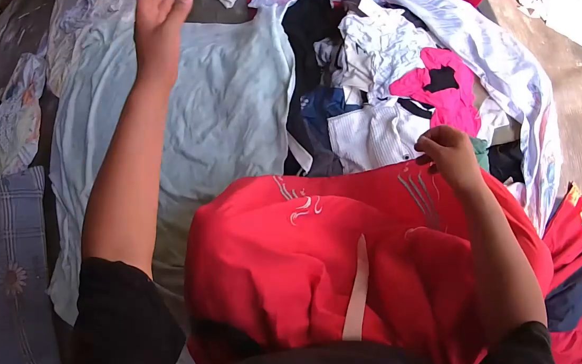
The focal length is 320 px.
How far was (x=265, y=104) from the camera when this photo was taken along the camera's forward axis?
3.359 ft

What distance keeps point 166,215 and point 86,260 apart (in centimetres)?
81.3

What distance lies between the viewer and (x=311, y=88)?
1066 mm

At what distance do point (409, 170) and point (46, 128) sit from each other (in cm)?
176.2

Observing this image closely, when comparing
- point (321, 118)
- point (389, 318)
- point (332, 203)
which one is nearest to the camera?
point (389, 318)

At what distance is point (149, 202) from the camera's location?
0.39m

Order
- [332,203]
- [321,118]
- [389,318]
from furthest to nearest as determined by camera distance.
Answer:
[321,118], [332,203], [389,318]

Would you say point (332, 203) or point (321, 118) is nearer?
point (332, 203)

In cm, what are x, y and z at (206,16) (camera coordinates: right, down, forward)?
(-38.5, -75.2, 130.5)

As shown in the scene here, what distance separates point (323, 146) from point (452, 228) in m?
0.49

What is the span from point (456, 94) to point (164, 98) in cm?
78.4

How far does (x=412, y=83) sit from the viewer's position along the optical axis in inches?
32.19

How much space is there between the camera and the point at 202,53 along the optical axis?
116.3 cm

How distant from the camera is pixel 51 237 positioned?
120.7 centimetres

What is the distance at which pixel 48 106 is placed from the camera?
142.6 cm

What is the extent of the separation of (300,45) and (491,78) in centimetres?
62.9

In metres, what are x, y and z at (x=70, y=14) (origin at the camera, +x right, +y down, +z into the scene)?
(-1.435, -1.081, 1.533)

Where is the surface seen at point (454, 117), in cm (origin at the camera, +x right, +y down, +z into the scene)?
(47.3, -18.4, 83.7)

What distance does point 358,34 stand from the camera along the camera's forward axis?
89.7 centimetres

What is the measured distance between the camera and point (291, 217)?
2.046 ft

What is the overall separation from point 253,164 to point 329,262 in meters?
0.50

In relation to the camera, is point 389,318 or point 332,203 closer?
point 389,318
